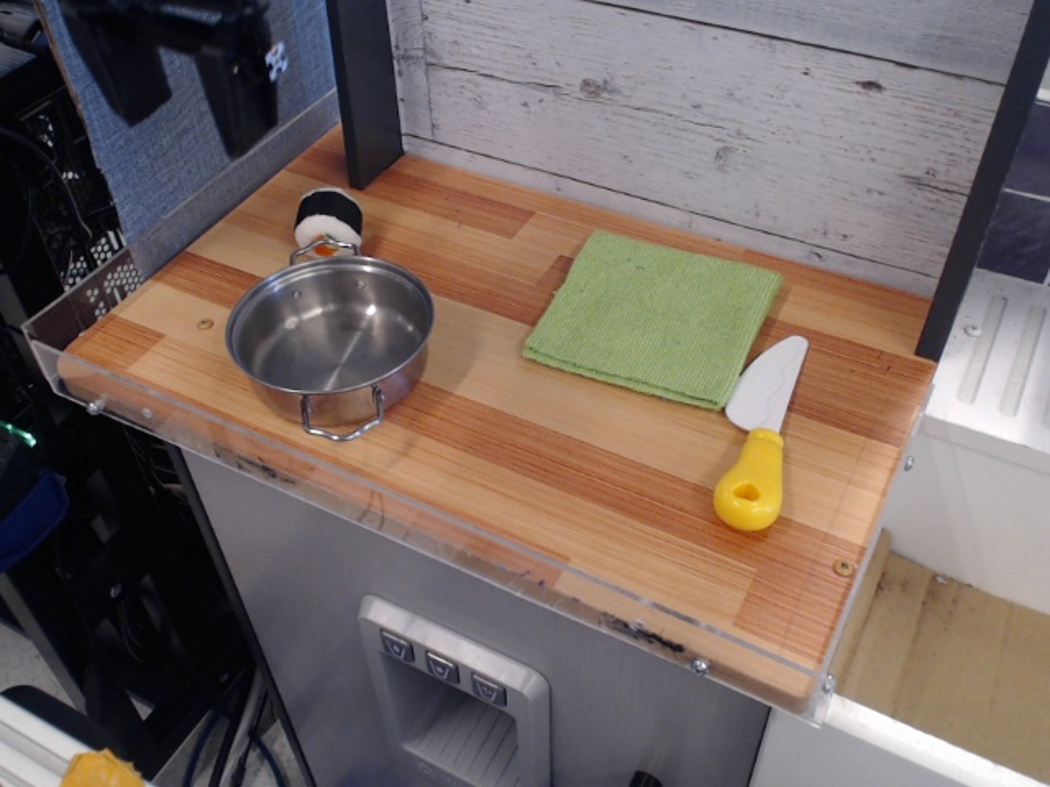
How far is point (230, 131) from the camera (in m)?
0.38
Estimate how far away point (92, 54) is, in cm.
38.8
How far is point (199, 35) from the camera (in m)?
0.37
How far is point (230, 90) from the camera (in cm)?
36.3
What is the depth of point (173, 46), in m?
0.38
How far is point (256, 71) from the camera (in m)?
0.36
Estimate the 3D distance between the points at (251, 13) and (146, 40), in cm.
6.2
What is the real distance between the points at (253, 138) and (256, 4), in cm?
6.3
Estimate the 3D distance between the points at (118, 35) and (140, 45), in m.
0.01
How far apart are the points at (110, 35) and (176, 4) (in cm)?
5.3
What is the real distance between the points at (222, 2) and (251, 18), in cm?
1.1
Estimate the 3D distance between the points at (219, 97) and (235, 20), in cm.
2.8
